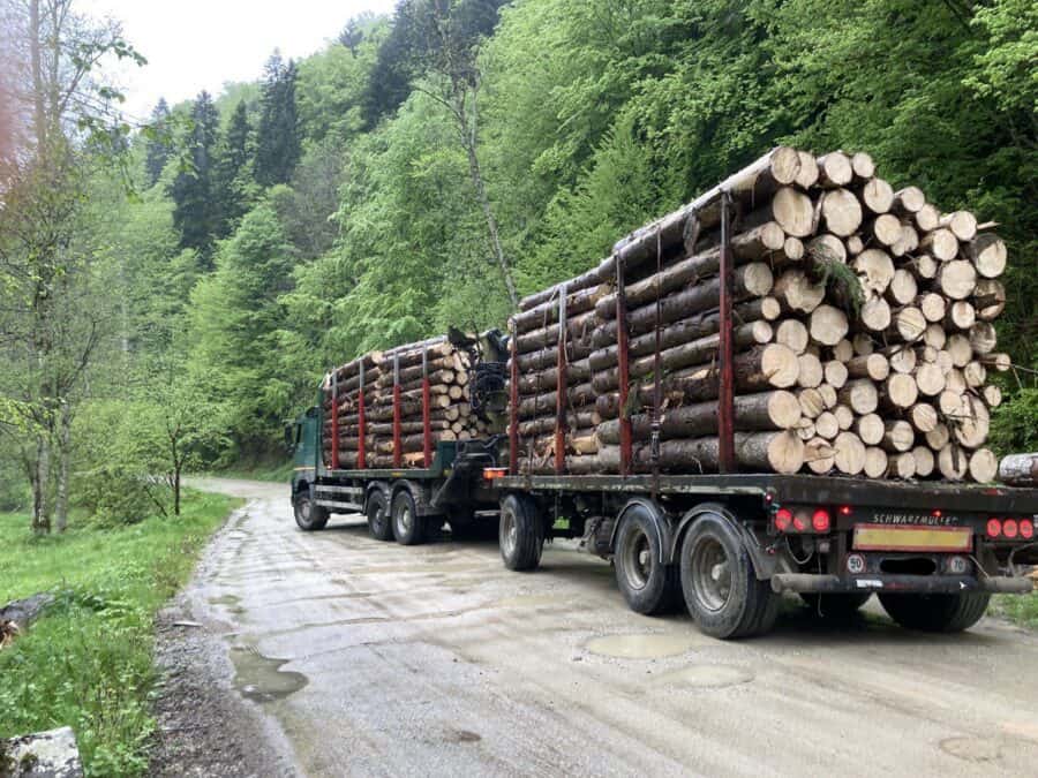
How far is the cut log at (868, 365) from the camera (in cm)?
621.5
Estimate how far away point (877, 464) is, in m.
6.168
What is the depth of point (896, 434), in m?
6.234
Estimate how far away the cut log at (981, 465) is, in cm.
654.3
